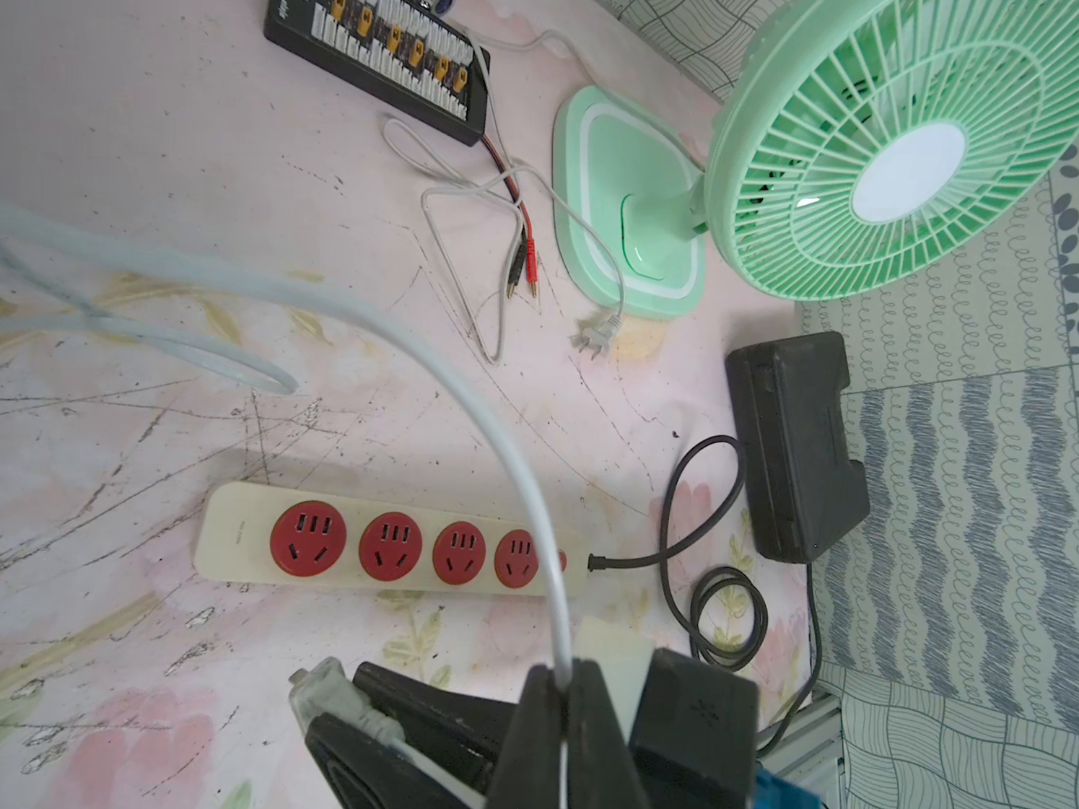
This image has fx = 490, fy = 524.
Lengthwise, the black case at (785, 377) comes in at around 9.0 inches.
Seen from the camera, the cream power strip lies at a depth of 9.9 inches.
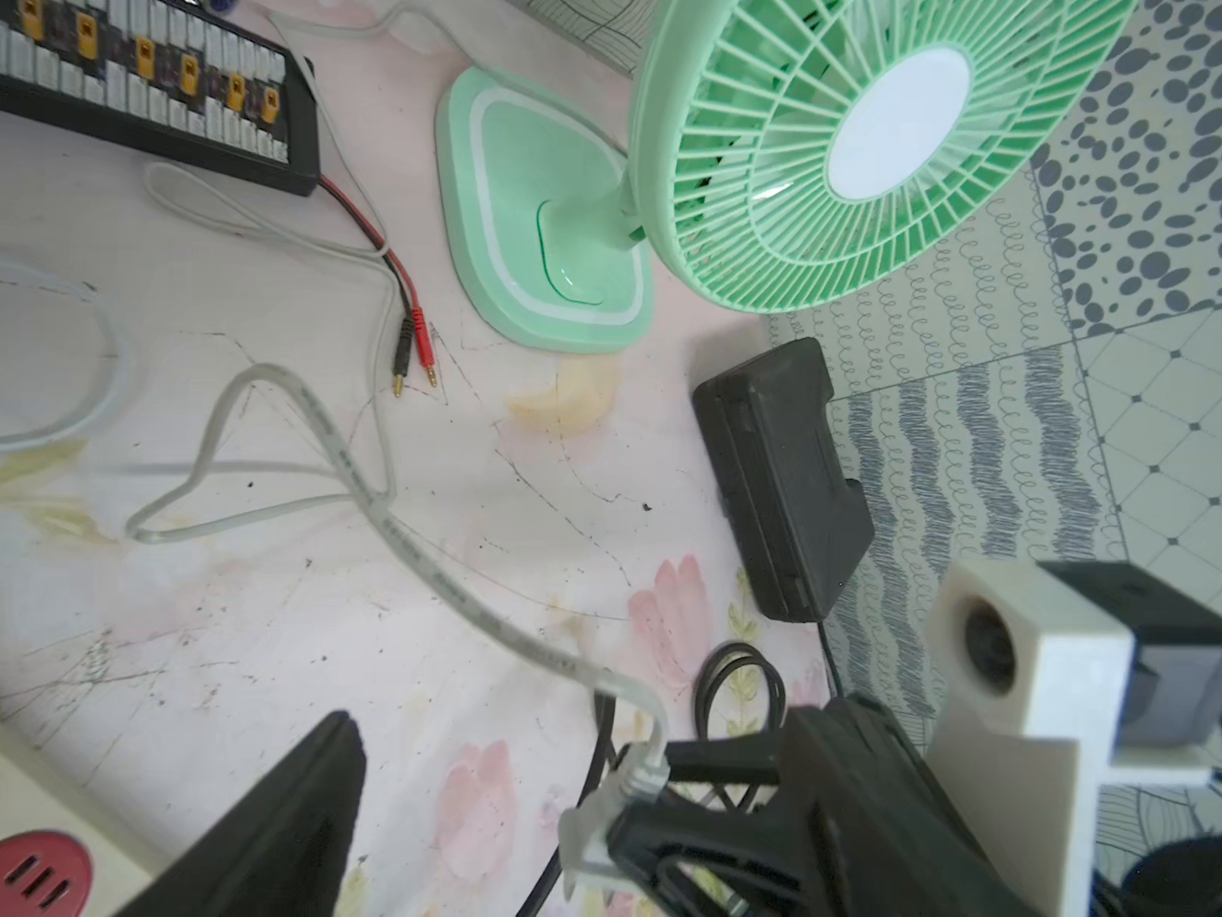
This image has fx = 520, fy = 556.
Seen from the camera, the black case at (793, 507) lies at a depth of 18.6 inches.
